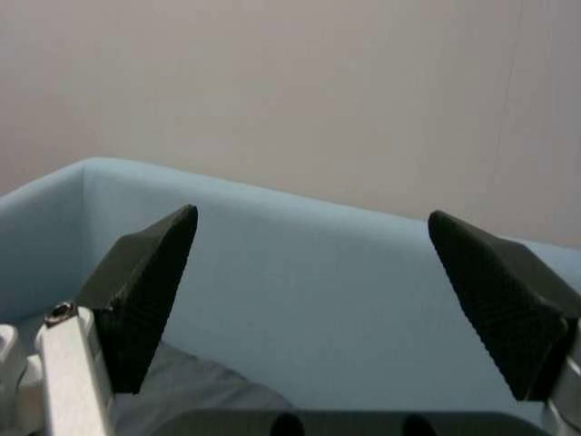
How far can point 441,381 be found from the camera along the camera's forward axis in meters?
0.617

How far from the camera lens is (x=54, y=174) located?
2.867ft

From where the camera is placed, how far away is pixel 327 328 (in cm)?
69.1

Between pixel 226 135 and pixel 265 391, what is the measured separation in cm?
53.1

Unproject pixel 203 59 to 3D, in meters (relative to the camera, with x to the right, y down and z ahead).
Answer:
(-0.246, -0.351, 0.852)

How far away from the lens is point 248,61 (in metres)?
0.807

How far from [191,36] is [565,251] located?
0.978 meters

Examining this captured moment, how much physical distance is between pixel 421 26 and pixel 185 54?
25.48 inches

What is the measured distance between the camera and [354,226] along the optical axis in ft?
2.124

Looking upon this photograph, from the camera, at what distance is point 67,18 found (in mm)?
1016

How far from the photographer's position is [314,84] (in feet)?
2.473

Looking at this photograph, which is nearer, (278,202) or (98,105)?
(278,202)

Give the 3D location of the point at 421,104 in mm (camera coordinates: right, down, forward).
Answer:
(311, -202, 679)

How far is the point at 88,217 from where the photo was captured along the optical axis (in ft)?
3.092

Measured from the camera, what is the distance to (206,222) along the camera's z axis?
0.775m

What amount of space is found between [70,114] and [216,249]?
0.771 metres

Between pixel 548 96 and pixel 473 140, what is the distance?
146 mm

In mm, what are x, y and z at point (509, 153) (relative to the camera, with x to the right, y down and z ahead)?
(487, -110, 637)

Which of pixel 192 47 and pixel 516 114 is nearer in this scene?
pixel 516 114

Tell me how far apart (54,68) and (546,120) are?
1508 millimetres

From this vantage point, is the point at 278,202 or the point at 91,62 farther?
the point at 91,62
